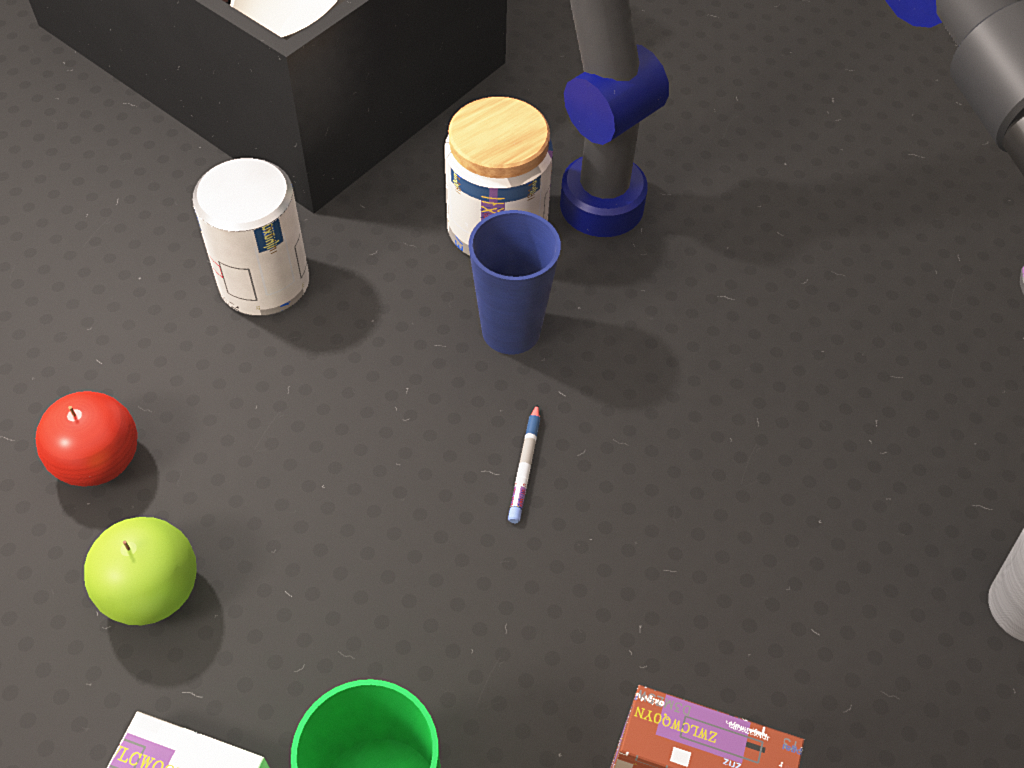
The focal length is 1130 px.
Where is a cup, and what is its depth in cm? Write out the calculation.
Position in the image: (507, 296)
Edge pixels: (515, 210), (515, 353)
Span in pixels = 353 - 210 = 143 px
Real span ≈ 11.5 cm
Distance from the camera = focal length * real span / span in pixels = 1130 * 11.5 / 143 = 90.9 cm
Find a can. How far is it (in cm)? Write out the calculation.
Position in the image: (252, 235)
Edge pixels: (234, 160), (272, 313)
Span in pixels = sqrt((272 - 234)^2 + (313 - 160)^2) = 158 px
Real span ≈ 12.3 cm
Distance from the camera = focal length * real span / span in pixels = 1130 * 12.3 / 158 = 88.0 cm
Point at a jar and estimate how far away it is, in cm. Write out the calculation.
Position in the image: (495, 164)
Edge pixels: (446, 176), (550, 176)
Span in pixels = 550 - 446 = 104 px
Real span ≈ 8.2 cm
Distance from the camera = focal length * real span / span in pixels = 1130 * 8.2 / 104 = 89.1 cm
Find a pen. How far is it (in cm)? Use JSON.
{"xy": [524, 467], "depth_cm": 83.5}
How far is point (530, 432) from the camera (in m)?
0.85
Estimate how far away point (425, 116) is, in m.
1.04
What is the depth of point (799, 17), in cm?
114.6
